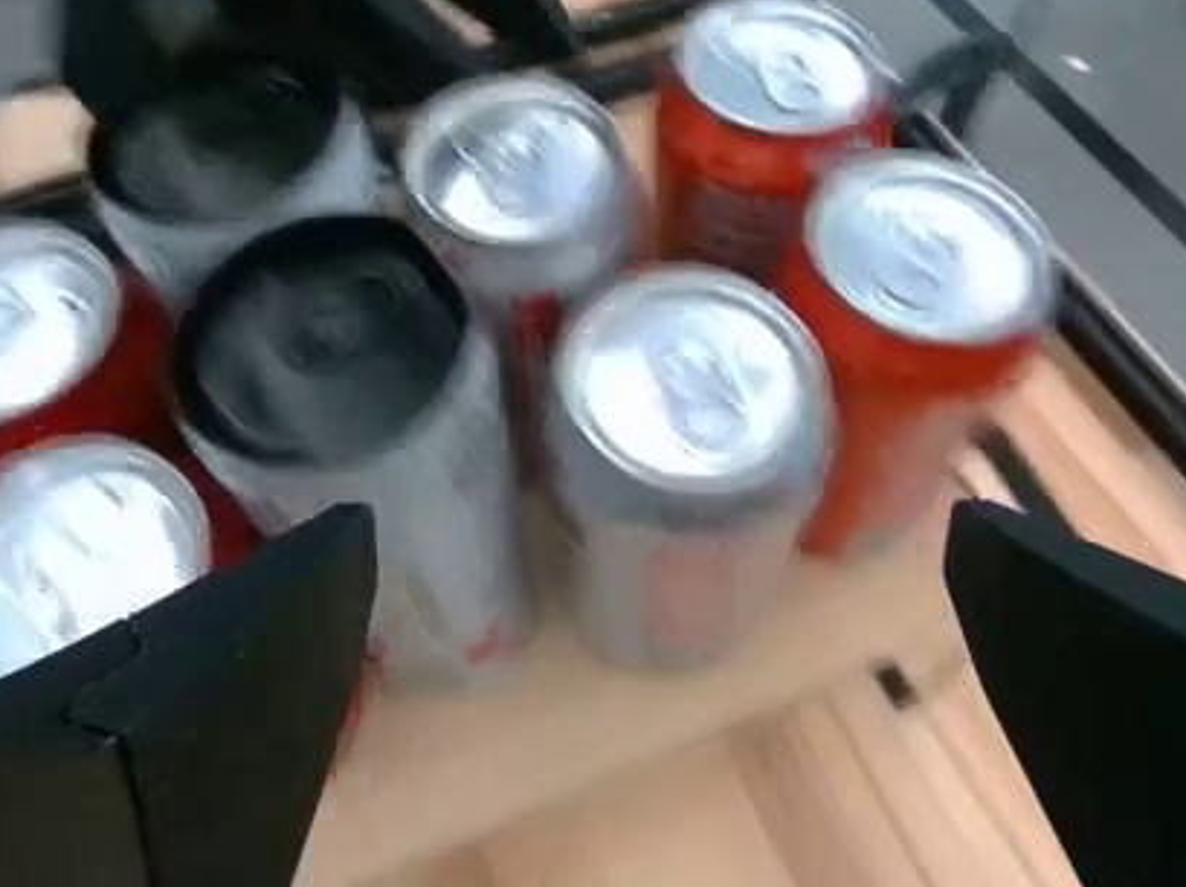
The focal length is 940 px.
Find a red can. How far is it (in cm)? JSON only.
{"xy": [15, 337], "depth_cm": 21.4}
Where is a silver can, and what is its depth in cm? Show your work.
Location: (691, 415)
Edge pixels: (554, 484), (830, 446)
Size in pixels = sqrt((830 - 554)^2 + (484 - 446)^2) = 279 px
Actual size: about 6.1 cm
Distance = focal length * actual size / size in pixels = 940 * 6.1 / 279 = 20.6 cm
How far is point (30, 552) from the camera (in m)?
0.187
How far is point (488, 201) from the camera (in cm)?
24.4
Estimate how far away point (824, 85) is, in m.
0.255
